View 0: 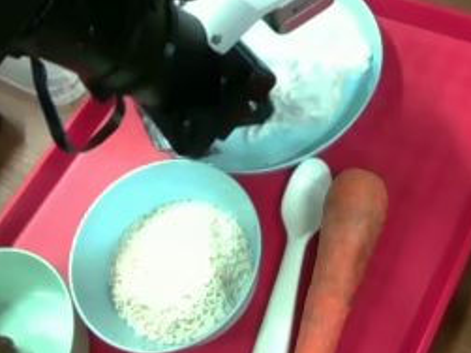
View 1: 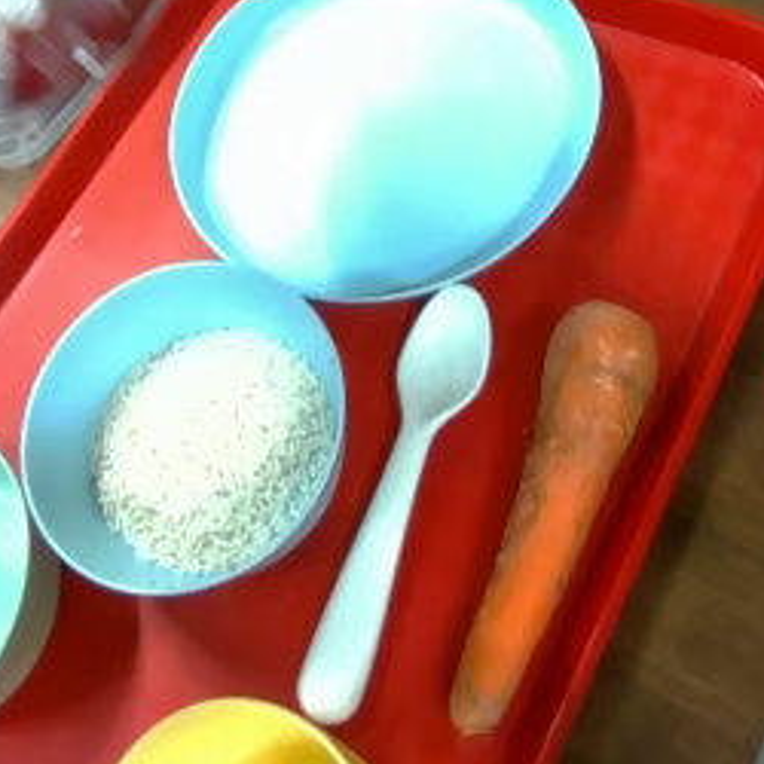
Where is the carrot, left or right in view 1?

Right.

